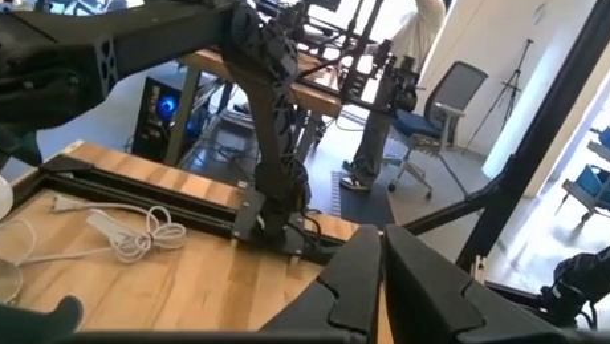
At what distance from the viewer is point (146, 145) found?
239.7 cm

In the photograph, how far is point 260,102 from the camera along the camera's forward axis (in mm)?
561

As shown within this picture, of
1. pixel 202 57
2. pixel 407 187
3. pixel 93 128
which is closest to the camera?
pixel 202 57

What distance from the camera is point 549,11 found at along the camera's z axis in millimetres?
3862

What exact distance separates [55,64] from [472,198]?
24.21 inches

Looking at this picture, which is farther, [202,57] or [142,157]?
[142,157]

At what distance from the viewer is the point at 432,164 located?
420.9 centimetres

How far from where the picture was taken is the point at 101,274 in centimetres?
58.1

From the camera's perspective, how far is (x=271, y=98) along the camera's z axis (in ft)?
1.808

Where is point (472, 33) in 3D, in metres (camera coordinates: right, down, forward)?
(1.637, -1.345, 4.049)

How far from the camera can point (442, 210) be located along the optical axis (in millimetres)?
725

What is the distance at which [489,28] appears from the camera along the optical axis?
4.010 m

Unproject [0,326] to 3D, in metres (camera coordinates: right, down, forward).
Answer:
(-0.291, 0.148, 0.438)

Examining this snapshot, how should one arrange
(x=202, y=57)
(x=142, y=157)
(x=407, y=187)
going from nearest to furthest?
(x=202, y=57) → (x=142, y=157) → (x=407, y=187)

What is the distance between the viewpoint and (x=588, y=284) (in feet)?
2.493

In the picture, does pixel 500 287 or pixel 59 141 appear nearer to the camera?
pixel 500 287

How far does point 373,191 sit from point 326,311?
10.459ft

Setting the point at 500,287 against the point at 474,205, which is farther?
the point at 500,287

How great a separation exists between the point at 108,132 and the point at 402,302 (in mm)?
2915

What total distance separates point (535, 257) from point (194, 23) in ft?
10.844

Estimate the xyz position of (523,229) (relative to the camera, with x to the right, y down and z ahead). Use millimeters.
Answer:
(1831, 479, 3444)

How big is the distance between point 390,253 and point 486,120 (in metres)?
4.678

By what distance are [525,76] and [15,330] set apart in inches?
179.79
